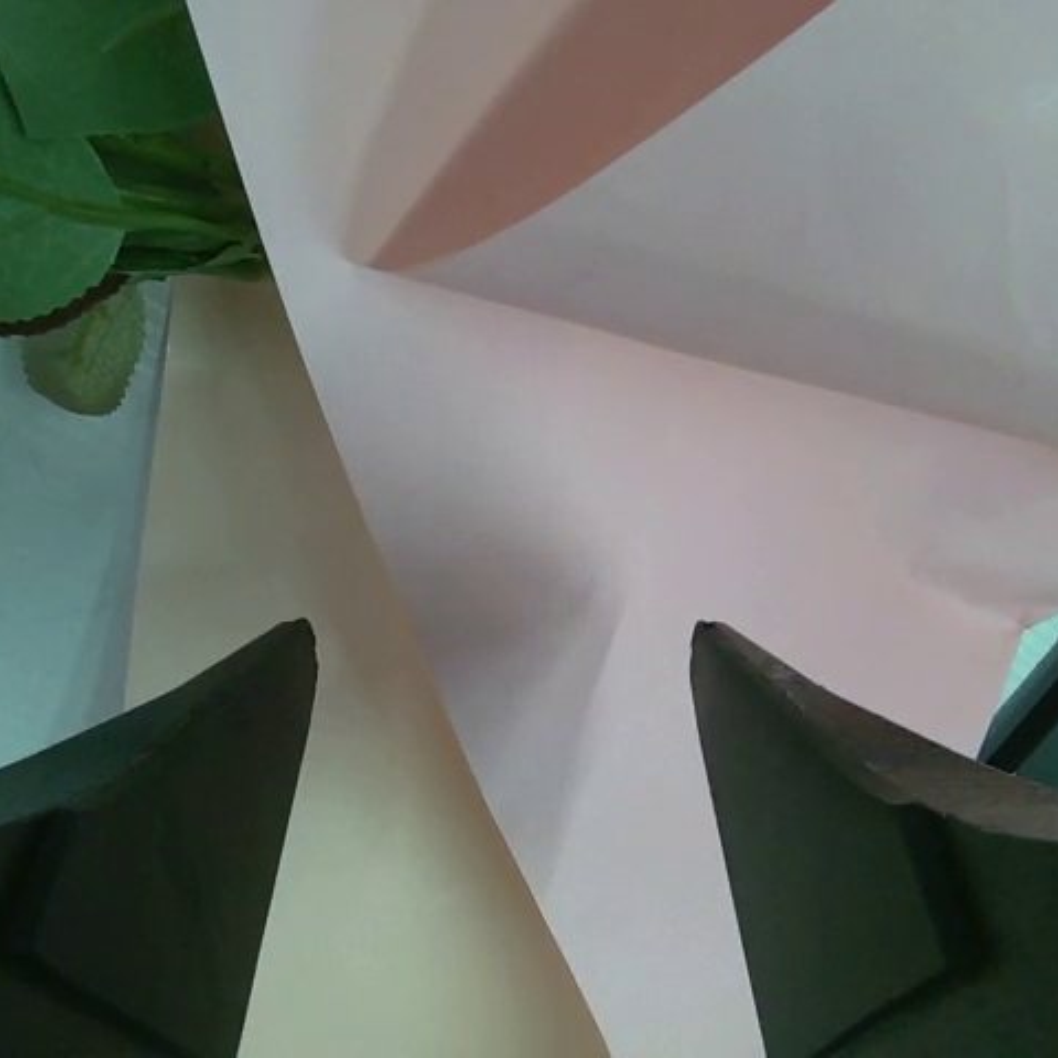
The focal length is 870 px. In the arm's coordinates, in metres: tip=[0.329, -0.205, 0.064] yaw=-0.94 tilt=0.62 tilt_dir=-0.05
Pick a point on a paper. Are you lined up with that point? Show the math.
Paper: at (633, 446)
Going straight down, the gripper lands at: (428, 557)
Error right in the image: about 0.046 m
Error up in the image: about 0.020 m
Image right, in the arm's axes = (cos(yaw), sin(yaw)) = (cos(-0.94), sin(-0.94)) = (0.590, -0.808)
Image up, in the arm's axes = (-sin(yaw), cos(yaw)) = (0.808, 0.590)
Move = error right * image right + error up * image up = 0.046 * (0.590, -0.808) + 0.020 * (0.808, 0.590) = (0.043, -0.025) m
Goal = tip + move = (0.329, -0.205) + (0.043, -0.025) = (0.372, -0.230) m
Distance to move = sqrt(0.043^2 + (-0.025)^2) = 0.050 m
Lined up (within 0.02 m)? 0.050 >= 0.02, so no
